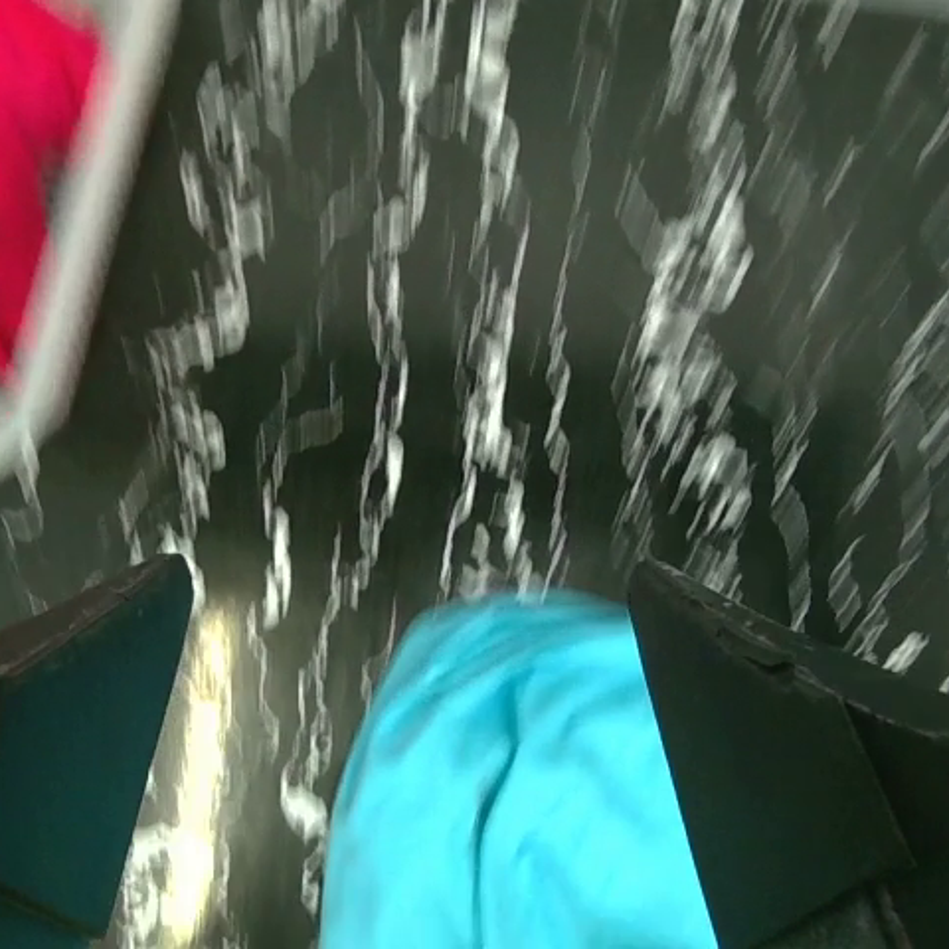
How far is the cloth at [507, 819] displaced sideways from the gripper fingers?
a: 46 millimetres left
b: 46 millimetres right
b: 46 millimetres right
